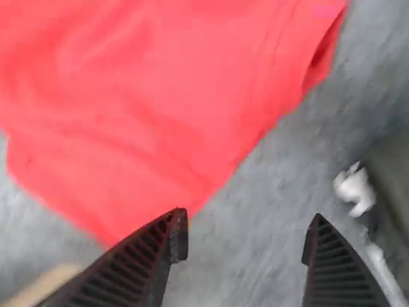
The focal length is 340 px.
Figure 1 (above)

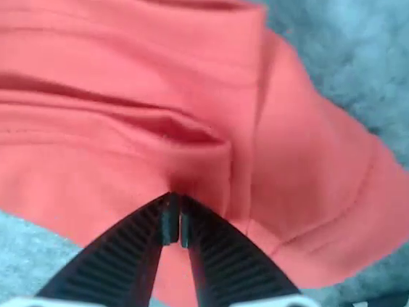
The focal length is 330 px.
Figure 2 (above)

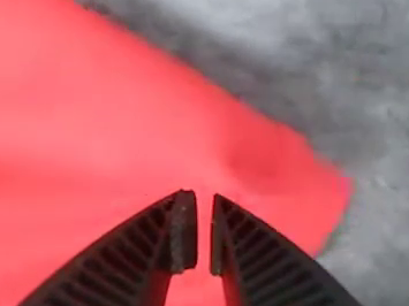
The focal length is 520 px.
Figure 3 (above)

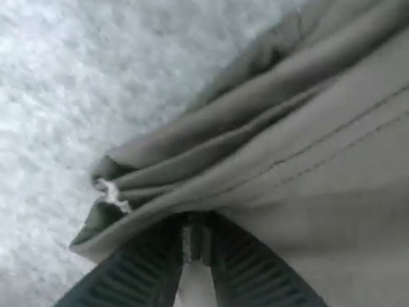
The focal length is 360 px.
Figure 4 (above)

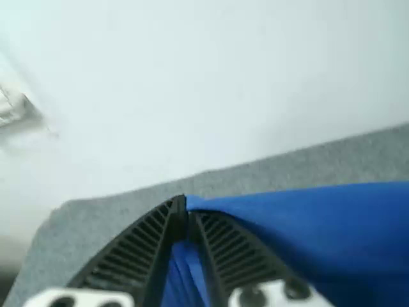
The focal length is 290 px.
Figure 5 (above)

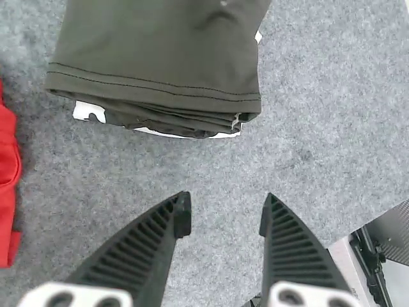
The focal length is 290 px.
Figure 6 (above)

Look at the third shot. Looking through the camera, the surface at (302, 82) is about 16.1cm away.
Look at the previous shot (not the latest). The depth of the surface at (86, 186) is 56.8cm.
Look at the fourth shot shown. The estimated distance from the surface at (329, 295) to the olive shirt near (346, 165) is 6.1cm.
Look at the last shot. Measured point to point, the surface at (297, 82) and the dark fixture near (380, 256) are 75.9cm apart.
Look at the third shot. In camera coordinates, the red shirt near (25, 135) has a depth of 16.3cm.
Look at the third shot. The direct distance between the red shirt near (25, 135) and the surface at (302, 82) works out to 8.7cm.
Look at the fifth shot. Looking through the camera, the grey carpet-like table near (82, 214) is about 46.3cm away.
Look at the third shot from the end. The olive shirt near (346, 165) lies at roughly 12.8cm from the camera.
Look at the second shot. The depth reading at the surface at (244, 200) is 13.6cm.
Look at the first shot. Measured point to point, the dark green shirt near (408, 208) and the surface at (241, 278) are 11.5cm apart.
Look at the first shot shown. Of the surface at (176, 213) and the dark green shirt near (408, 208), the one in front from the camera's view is the surface at (176, 213).
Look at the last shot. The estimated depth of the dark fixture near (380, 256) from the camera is 81.7cm.
